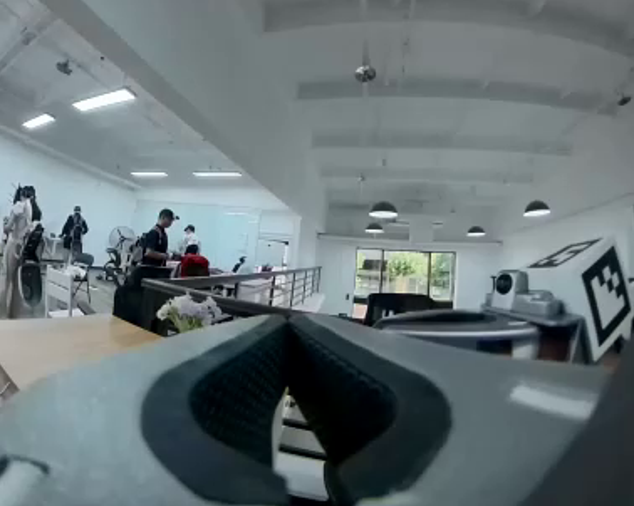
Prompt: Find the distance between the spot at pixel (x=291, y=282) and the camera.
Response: 522 cm

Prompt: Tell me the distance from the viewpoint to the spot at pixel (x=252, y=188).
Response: 585 cm

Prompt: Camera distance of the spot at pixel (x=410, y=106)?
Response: 342 cm

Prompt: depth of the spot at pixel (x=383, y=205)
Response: 452 cm

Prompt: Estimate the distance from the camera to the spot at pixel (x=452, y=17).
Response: 173 cm

